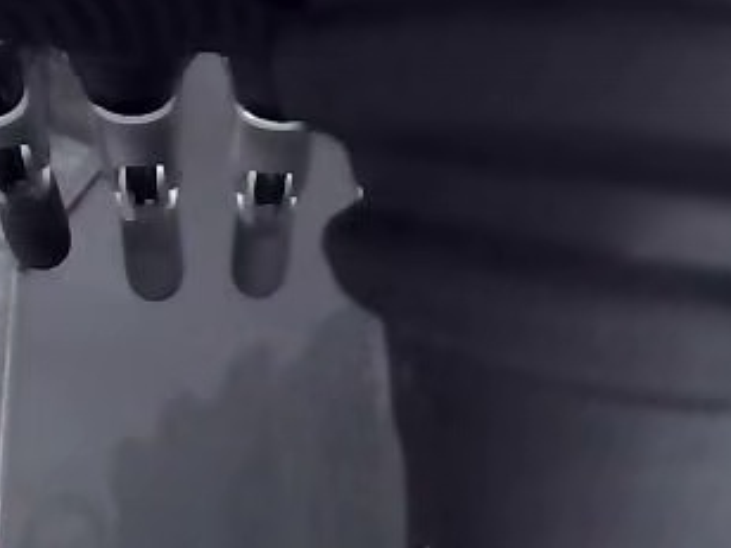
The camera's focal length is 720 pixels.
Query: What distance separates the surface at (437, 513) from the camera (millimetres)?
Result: Roughly 68 millimetres.
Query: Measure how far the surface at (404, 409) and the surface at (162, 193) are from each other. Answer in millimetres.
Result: Roughly 119 millimetres.
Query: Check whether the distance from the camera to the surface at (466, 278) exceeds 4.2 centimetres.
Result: Yes.
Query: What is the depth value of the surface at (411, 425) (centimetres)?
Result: Roughly 6.8 centimetres.
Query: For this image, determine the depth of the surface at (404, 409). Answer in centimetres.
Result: Roughly 6.7 centimetres.
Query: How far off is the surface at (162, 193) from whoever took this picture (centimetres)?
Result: Roughly 17.0 centimetres.
